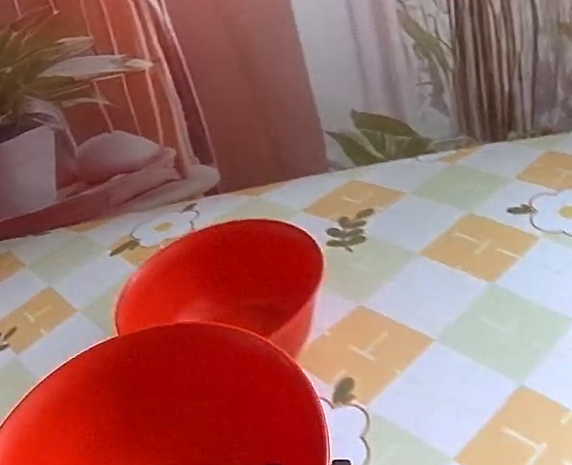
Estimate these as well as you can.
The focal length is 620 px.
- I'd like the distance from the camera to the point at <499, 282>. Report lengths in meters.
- about 0.354m
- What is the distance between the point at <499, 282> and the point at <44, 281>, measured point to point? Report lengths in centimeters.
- about 34.7cm
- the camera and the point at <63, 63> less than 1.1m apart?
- yes
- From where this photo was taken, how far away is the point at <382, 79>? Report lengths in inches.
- about 23.7in
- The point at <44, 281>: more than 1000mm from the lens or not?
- no
